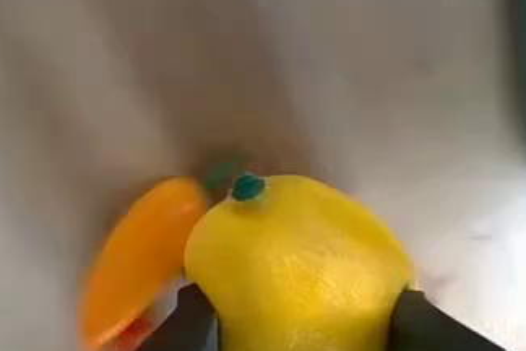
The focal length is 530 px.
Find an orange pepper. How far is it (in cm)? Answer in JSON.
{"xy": [137, 267], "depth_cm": 11.3}
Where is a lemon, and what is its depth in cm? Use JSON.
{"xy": [299, 267], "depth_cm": 9.3}
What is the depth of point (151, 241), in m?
0.111
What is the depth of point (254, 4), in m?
0.105
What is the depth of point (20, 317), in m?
0.122
